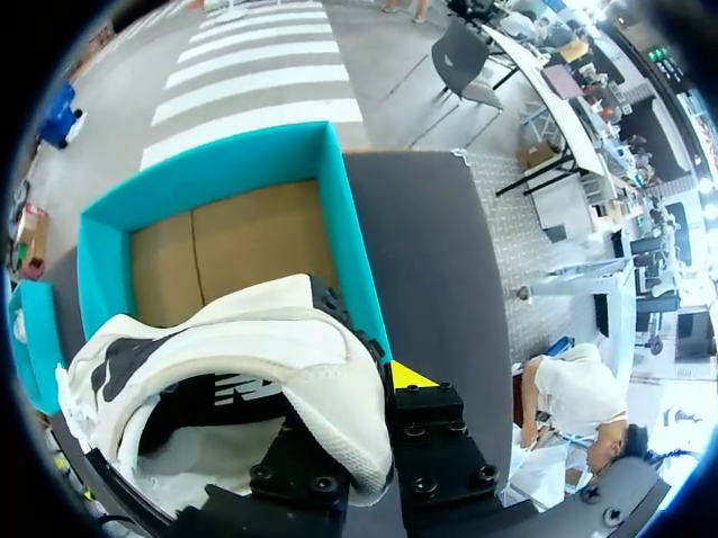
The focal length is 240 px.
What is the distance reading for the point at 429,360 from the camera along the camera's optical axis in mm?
367

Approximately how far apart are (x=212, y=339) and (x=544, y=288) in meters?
1.66

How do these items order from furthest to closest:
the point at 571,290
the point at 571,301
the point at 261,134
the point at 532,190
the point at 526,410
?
1. the point at 571,301
2. the point at 532,190
3. the point at 571,290
4. the point at 526,410
5. the point at 261,134

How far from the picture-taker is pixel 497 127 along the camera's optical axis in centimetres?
157.3

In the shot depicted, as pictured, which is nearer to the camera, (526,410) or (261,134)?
(261,134)

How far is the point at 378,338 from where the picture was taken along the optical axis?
0.711ft

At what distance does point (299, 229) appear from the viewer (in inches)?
13.31

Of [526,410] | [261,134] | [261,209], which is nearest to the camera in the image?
[261,134]

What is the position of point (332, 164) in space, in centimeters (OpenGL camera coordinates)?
(-2.9, 11.1, -23.6)

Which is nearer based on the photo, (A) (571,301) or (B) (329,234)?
(B) (329,234)

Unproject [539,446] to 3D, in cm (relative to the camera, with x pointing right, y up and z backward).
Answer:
(79.0, -79.2, -59.0)

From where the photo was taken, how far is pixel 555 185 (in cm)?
126.6

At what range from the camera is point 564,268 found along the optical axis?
4.517 feet

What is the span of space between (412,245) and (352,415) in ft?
1.13

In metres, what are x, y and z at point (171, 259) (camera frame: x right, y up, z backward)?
(-0.293, 0.017, -0.285)

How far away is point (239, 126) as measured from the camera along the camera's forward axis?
3.595 feet

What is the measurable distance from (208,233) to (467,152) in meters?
1.71

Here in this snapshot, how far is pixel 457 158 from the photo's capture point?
433 mm

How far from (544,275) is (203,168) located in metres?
2.12

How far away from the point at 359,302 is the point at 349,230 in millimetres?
79

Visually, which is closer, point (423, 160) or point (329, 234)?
point (329, 234)

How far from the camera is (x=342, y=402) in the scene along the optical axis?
0.208 feet

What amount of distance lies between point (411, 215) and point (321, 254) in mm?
166
